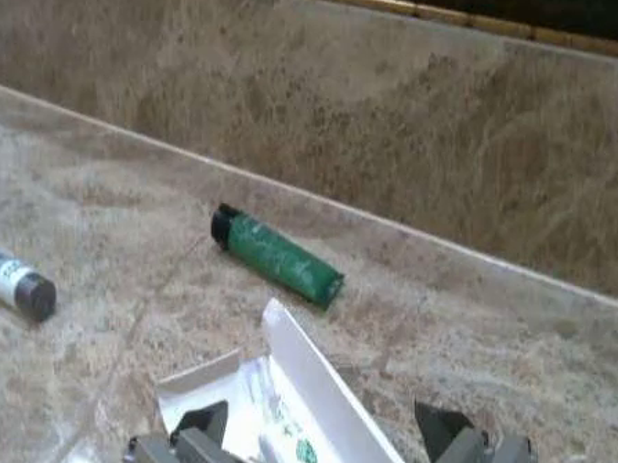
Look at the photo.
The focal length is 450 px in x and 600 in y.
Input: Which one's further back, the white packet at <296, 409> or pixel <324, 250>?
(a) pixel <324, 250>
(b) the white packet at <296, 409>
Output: (a)
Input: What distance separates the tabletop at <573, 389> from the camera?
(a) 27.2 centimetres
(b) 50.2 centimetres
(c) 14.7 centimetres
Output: (a)
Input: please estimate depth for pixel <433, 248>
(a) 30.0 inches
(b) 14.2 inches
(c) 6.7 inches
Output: (b)
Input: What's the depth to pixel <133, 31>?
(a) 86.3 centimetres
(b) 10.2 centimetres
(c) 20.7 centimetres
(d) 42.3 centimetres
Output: (d)
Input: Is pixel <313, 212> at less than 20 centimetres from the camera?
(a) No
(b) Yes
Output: (a)
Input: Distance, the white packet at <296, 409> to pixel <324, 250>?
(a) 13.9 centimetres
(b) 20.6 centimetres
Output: (a)
